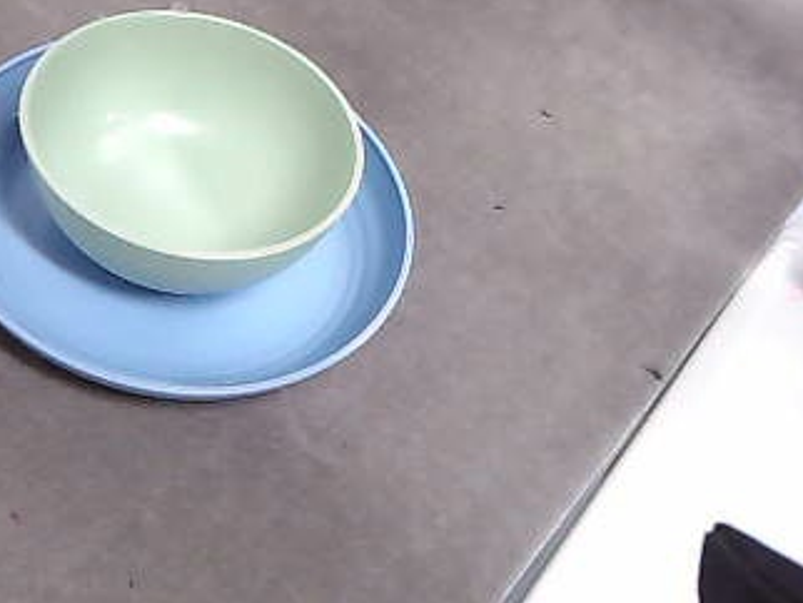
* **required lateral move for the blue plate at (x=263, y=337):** left
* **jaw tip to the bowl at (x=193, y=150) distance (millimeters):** 394
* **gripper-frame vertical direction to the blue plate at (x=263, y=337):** down
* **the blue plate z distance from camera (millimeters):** 453
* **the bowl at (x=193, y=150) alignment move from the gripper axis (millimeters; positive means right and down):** (-42, 47)
